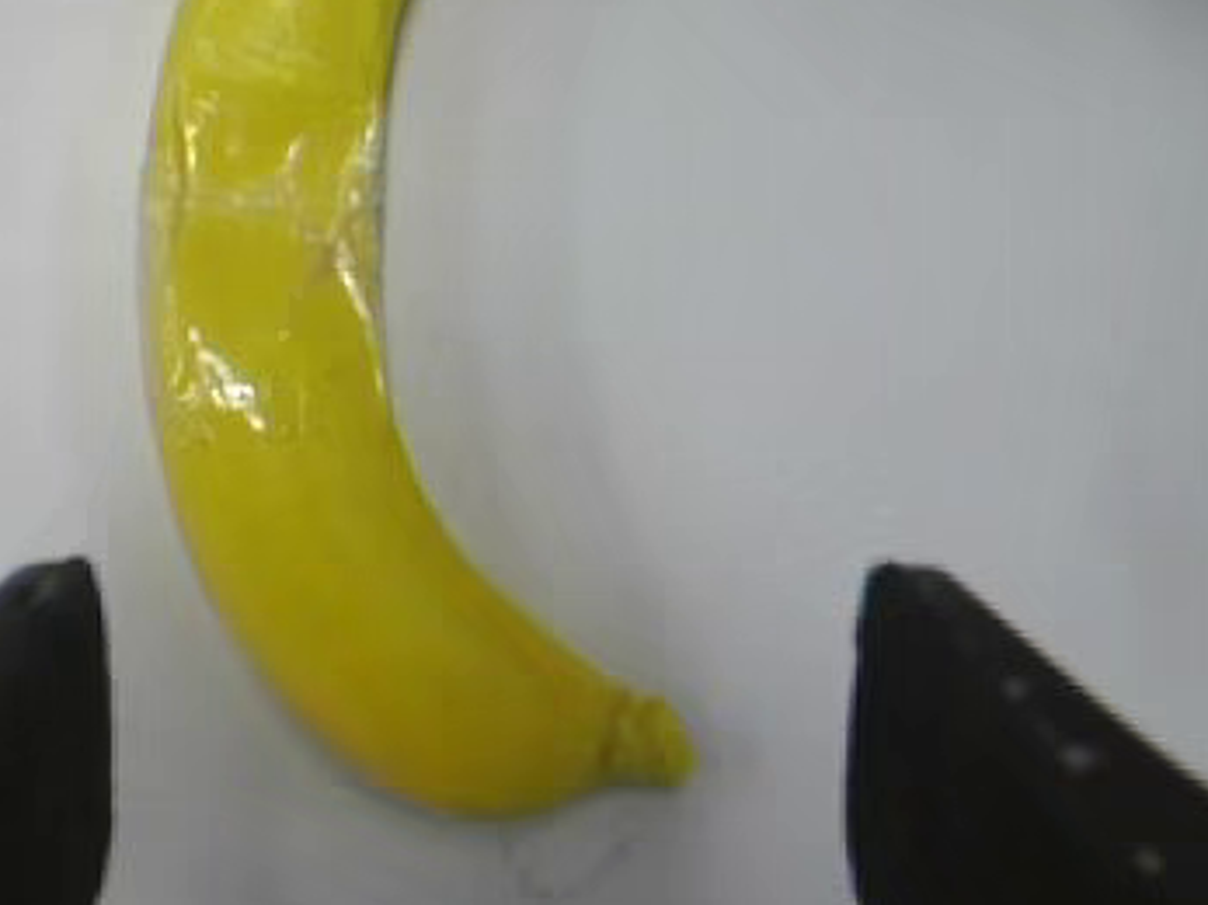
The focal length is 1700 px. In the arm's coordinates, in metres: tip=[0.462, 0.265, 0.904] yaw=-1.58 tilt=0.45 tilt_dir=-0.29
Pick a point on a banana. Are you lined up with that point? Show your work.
Banana: pixel (436, 687)
Where the gripper would land: (358, 537)
Error right in the picture ≈ 0.011 m
Error up in the picture ≈ -0.020 m
Picture right, in the arm's axes = (cos(yaw), sin(yaw)) = (cos(-1.58), sin(-1.58)) = (-0.009, -1.000)
Picture up, in the arm's axes = (-sin(yaw), cos(yaw)) = (1.000, -0.009)
Move = error right * picture right + error up * picture up = 0.011 * (-0.009, -1.000) + (-0.020) * (1.000, -0.009) = (-0.020, -0.011) m
Target = tip + move = (0.462, 0.265) + (-0.020, -0.011) = (0.442, 0.254) m
Distance to move = sqrt((-0.020)^2 + (-0.011)^2) = 0.023 m
Lined up (within 0.02 m)? 0.023 >= 0.02, so no
